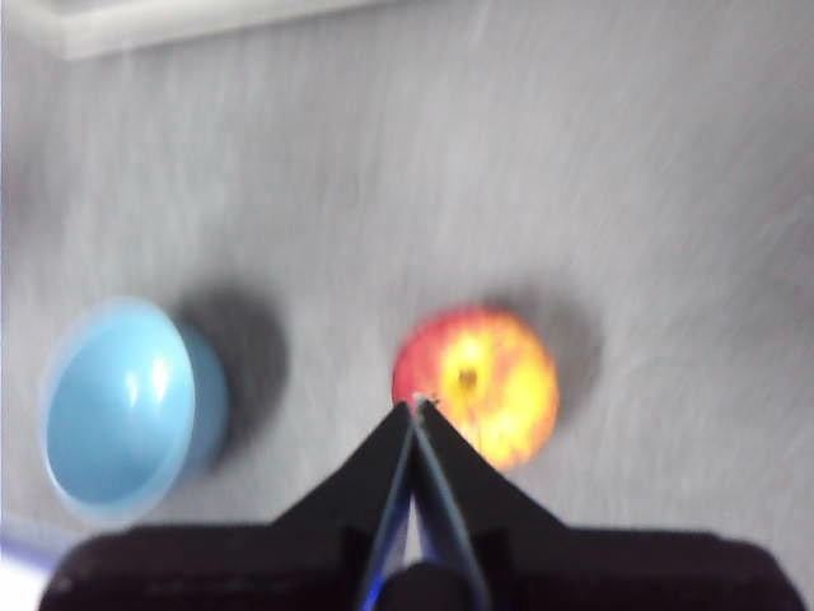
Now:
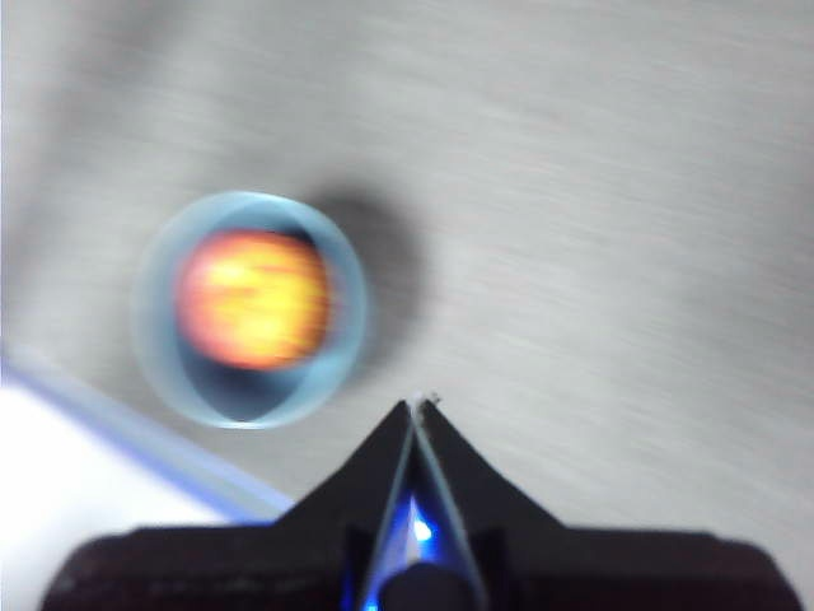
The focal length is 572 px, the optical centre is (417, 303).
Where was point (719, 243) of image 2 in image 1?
[494, 261]
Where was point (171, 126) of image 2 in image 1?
[59, 277]
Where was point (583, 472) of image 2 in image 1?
hidden
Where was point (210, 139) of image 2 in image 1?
[91, 280]
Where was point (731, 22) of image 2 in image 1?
[466, 86]
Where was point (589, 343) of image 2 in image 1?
hidden
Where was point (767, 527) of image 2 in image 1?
[587, 497]
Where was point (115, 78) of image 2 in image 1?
[11, 249]
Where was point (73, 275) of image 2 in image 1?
out of view
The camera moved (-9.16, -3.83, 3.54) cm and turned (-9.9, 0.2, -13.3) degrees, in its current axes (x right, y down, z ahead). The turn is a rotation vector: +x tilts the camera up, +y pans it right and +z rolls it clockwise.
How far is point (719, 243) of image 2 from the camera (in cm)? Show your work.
Same point in image 1: (494, 261)
Lens distortion: small
Corrected for the turn = (494, 261) rotated by (9.9, -0.2, 13.3) degrees = (513, 180)
Parallax in x = 513 − 719 = -206 px
Pixels from centre = 513 − 417 = 96 px
Depth = (focal length × move right − pixels from centre × move ahead) / parallax = (572 × (-9.16) − 96 × 3.54) / (-206) = (-5239.52 − 339.84) / (-206) = -5579.36 / (-206) = 27.1 cm
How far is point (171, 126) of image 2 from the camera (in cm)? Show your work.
Same point in image 1: (59, 277)
Lens distortion: small
Corrected for the turn = (59, 277) rotated by (9.9, -0.2, 13.3) degrees = (71, 91)
Parallax in x = 71 − 171 = -100 px
Pixels from centre = 71 − 417 = -346 px
Depth = (focal length × move right − pixels from centre × move ahead) / parallax = (572 × (-9.16) − (-346) × 3.54) / (-100) = (-5239.52 − (-1224.84)) / (-100) = -4014.68 / (-100) = 40.1 cm
